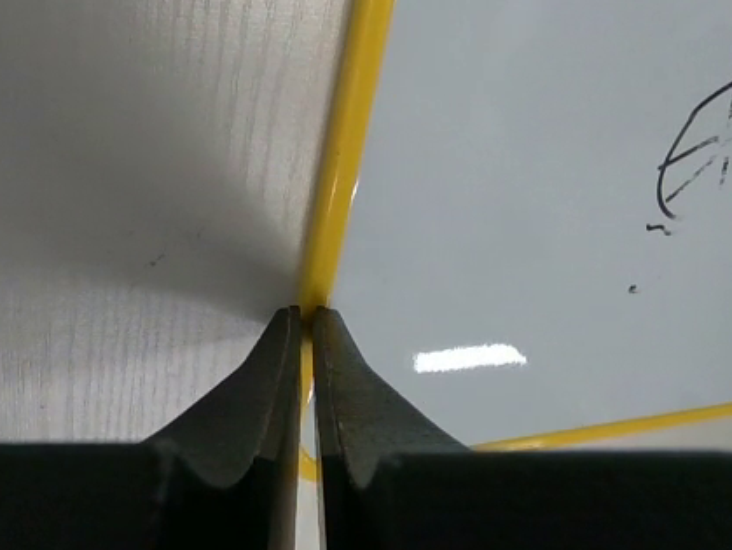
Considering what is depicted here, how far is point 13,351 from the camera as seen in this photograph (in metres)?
0.123

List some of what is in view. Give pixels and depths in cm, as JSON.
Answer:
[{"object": "sketch", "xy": [729, 130], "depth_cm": 15.9}, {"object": "whiteboard", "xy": [572, 77], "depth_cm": 13.6}]

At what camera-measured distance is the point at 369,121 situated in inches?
5.02

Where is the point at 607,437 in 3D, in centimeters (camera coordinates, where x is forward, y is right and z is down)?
(21.5, 7.1, 4.9)

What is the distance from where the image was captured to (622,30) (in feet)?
0.439

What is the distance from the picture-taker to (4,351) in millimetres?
123

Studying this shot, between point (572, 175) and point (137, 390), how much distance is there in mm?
102

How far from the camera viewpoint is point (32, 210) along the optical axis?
11.1 centimetres

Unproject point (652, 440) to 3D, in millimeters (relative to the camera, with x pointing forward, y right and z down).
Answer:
(222, 87, 51)

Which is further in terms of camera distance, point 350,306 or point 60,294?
point 350,306

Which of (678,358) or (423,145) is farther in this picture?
(678,358)

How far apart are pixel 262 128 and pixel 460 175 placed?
0.137 feet

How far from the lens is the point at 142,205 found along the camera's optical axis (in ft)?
0.387

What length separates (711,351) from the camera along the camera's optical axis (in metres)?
0.203

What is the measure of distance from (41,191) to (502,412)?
129 millimetres

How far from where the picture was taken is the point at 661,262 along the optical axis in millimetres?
173

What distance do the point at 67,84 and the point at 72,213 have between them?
23mm

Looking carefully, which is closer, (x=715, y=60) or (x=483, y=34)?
(x=483, y=34)
